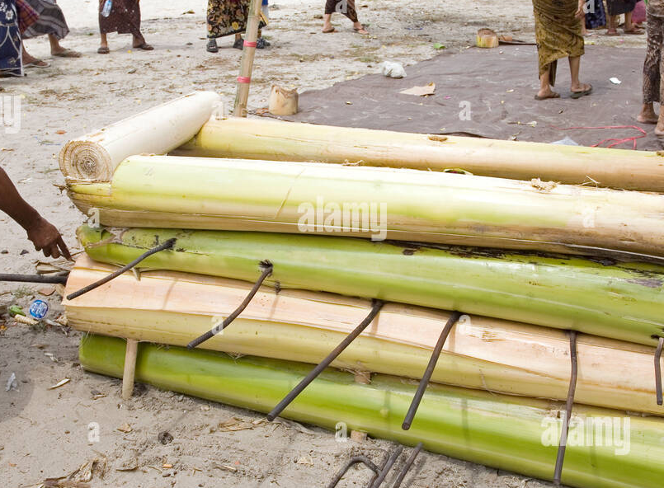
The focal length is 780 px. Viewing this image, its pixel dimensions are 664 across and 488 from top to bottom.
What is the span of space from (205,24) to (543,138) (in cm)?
826

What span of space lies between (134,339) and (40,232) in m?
0.63

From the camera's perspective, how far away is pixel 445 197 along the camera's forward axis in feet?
9.89

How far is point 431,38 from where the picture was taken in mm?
11433

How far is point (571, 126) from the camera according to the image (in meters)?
6.88

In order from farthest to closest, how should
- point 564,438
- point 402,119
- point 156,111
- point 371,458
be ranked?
point 402,119, point 156,111, point 371,458, point 564,438

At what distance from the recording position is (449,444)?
3.05 metres

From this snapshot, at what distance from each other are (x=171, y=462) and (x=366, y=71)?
7.05 metres

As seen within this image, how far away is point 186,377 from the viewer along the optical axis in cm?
352

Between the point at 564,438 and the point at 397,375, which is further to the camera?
the point at 397,375

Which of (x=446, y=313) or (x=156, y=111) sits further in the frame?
(x=156, y=111)

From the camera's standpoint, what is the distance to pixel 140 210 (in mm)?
3450

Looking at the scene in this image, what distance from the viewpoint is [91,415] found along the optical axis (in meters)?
3.45

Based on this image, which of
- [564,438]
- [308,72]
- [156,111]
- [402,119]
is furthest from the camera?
[308,72]

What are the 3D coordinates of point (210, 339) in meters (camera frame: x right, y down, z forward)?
(-0.52, 0.41, 3.34)

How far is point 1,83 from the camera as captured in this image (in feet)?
29.6

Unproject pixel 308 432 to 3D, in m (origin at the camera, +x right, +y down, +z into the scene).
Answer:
(-0.10, 0.80, 3.29)

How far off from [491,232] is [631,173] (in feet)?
3.52

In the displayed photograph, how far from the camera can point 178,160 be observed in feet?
11.5

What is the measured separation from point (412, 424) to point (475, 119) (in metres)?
4.68

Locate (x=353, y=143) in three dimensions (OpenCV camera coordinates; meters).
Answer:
(0.11, -0.51, 3.92)

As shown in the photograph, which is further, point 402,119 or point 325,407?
point 402,119

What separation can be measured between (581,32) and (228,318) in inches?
233
